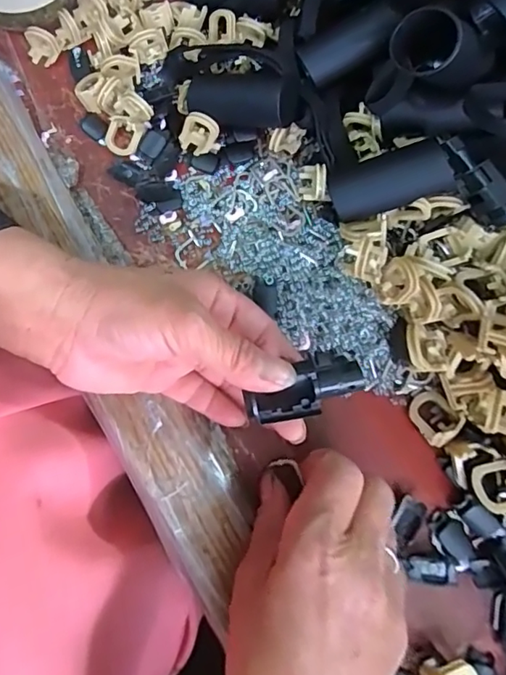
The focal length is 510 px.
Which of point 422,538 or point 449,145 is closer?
point 449,145

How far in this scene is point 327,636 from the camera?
0.785 ft

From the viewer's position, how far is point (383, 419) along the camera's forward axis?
1.057ft

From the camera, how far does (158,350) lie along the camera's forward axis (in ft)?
0.724

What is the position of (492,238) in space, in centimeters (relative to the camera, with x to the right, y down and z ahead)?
(13.0, -6.1, 30.7)

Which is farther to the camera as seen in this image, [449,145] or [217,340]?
[449,145]

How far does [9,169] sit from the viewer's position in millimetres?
267

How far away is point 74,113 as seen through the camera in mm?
291

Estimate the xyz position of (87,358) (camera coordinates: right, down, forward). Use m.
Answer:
(-0.073, 0.007, 0.222)

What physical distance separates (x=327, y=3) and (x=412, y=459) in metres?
0.259

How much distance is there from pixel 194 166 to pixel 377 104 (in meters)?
0.113

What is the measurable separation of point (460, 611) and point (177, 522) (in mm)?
149

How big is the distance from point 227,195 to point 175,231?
0.039 m

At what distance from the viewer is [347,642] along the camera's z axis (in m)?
0.241

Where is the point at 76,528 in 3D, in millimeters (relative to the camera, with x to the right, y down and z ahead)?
(-91, 88, 277)

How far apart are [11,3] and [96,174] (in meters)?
0.118

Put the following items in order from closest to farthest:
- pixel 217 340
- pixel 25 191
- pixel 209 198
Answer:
pixel 217 340, pixel 25 191, pixel 209 198

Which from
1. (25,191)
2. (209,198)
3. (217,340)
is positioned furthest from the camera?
(209,198)

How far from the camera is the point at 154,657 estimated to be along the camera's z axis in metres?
0.369

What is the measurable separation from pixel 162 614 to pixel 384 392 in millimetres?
191

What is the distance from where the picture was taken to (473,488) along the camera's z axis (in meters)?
0.313

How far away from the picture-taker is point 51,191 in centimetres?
27.3

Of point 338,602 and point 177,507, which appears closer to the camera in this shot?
point 338,602
